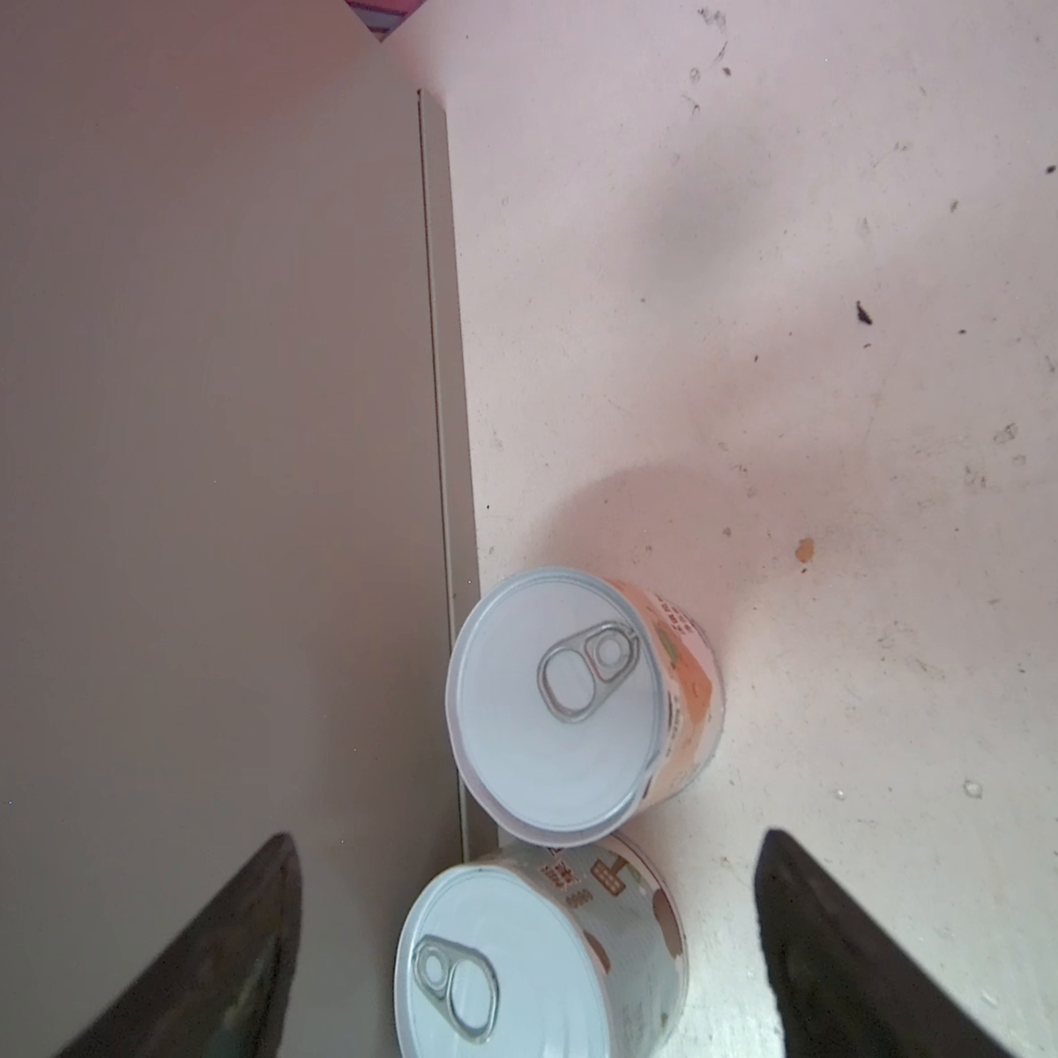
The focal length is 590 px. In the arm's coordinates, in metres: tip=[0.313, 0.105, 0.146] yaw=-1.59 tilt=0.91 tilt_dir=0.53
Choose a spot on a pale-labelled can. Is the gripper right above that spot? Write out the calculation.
Pale-labelled can: pixel (510, 962)
Going straight down, the gripper lands at: (731, 777)
Offset right in the picture ≈ -0.052 m
Offset up in the picture ≈ -0.044 m
Picture right, in the arm's axes = (cos(yaw), sin(yaw)) = (cos(-1.59), sin(-1.59)) = (-0.019, -1.000)
Picture up, in the arm's axes = (-sin(yaw), cos(yaw)) = (1.000, -0.019)
Move = offset right × picture right + offset up × picture up = -0.052 × (-0.019, -1.000) + (-0.044) × (1.000, -0.019) = (-0.043, 0.053) m
New position = tip + move = (0.313, 0.105) + (-0.043, 0.053) = (0.270, 0.158) m
Distance to move = √((-0.043)² + 0.053²) = 0.068 m
Lined up (within 0.02 m)? 0.068 ≥ 0.02, so no
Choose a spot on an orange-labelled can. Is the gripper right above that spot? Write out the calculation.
Orange-labelled can: pixel (566, 706)
Going straight down, the gripper lands at: (731, 777)
Offset right in the picture ≈ -0.030 m
Offset up in the picture ≈ 0.022 m
Picture right, in the arm's axes = (cos(yaw), sin(yaw)) = (cos(-1.59), sin(-1.59)) = (-0.019, -1.000)
Picture up, in the arm's axes = (-sin(yaw), cos(yaw)) = (1.000, -0.019)
Move = offset right × picture right + offset up × picture up = -0.030 × (-0.019, -1.000) + 0.022 × (1.000, -0.019) = (0.023, 0.030) m
New position = tip + move = (0.313, 0.105) + (0.023, 0.030) = (0.336, 0.135) m
Distance to move = √(0.023² + 0.030²) = 0.038 m
Lined up (within 0.02 m)? 0.038 ≥ 0.02, so no
